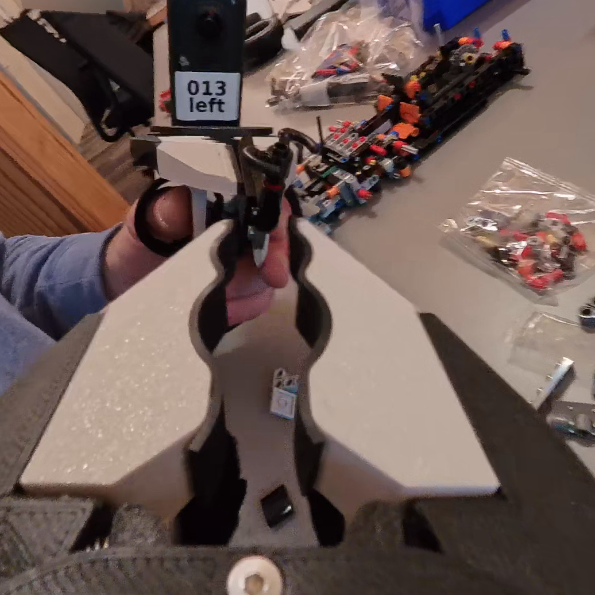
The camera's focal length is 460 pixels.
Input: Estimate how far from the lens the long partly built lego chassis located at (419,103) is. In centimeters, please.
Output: 38.9
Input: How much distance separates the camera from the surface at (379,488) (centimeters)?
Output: 6.8
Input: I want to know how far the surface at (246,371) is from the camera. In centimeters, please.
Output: 34.1
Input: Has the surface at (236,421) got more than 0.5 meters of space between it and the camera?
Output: no
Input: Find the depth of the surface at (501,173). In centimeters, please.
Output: 32.6
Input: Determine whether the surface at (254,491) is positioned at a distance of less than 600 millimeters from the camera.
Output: yes
